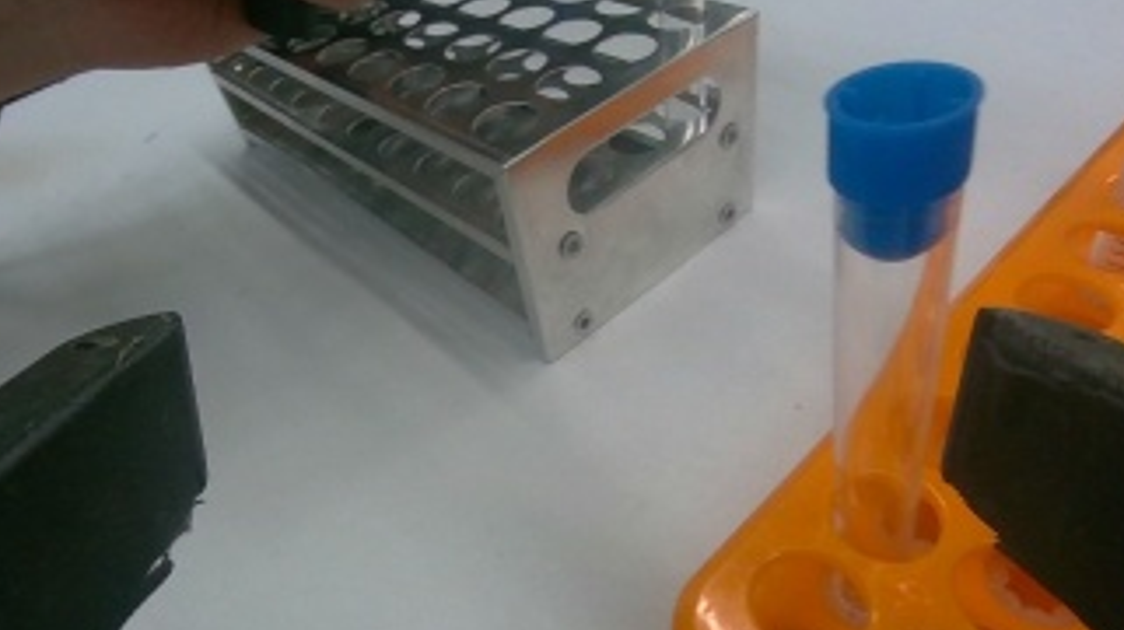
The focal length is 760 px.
If the blue-capped tube were pushed sideways toward the image's nearest edge, would it go left or right? Format: JSON
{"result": "right"}

If I add a logo on one half, which half makes it overlap the blue-capped tube, left or right? Format: JSON
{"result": "right"}

